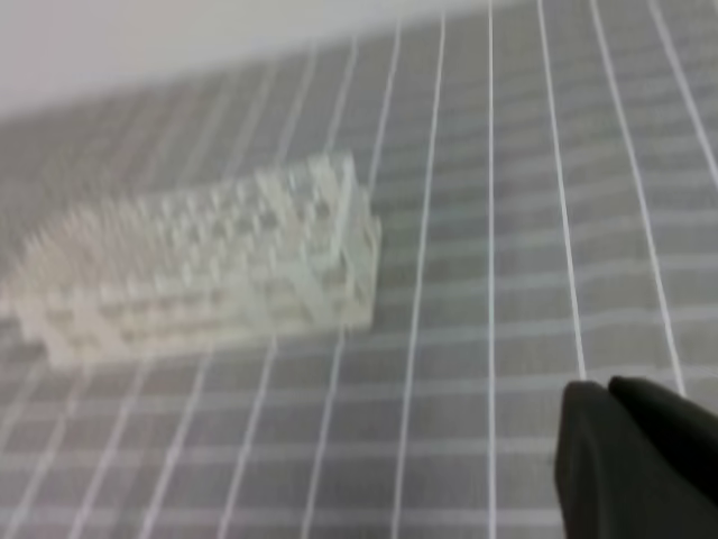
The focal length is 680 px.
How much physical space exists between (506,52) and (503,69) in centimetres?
2.7

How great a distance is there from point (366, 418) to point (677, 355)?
167 mm

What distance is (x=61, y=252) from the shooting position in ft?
1.674

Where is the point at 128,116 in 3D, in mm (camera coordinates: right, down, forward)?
(-244, -193, 769)

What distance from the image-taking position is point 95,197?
0.662m

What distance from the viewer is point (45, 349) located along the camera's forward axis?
52.2cm

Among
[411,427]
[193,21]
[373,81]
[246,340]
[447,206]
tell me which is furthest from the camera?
[193,21]

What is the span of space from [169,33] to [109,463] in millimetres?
542

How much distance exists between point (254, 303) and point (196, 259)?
0.052 m

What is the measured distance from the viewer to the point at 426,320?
1.386 feet

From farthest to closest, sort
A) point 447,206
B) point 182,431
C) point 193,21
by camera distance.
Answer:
1. point 193,21
2. point 447,206
3. point 182,431

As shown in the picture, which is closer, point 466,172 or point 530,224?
point 530,224

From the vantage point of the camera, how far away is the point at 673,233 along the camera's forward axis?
0.409 meters

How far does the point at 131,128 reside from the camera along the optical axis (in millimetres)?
745

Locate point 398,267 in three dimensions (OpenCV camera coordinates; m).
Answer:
(0.036, -0.014, 0.464)

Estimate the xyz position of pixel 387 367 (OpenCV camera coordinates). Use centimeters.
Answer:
(2.4, 4.7, 40.7)

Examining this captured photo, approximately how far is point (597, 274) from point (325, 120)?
316 mm

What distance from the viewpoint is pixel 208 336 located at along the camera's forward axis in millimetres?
459

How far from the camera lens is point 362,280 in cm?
43.1

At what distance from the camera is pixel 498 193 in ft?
1.585

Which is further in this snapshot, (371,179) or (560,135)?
(371,179)

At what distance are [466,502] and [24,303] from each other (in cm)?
31.6
